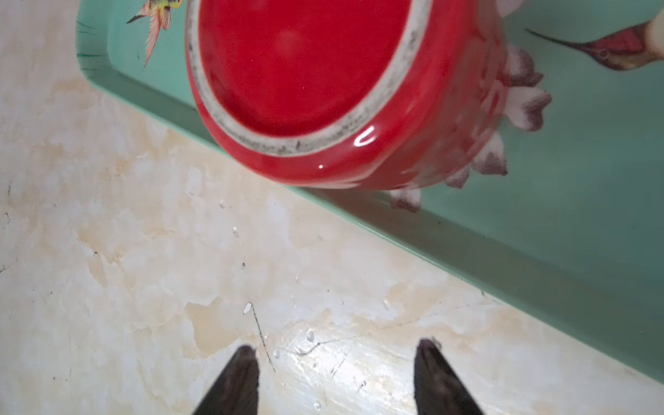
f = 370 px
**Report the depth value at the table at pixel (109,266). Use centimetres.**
Estimated at 27.1 centimetres.

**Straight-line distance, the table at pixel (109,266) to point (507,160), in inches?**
Somewhere around 10.6 inches.

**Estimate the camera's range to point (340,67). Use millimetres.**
Roughly 85 millimetres from the viewpoint.

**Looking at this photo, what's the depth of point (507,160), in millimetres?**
I'd say 144 millimetres.

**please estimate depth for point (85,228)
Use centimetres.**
Roughly 28.5 centimetres.

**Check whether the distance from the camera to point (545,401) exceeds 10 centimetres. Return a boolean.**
True

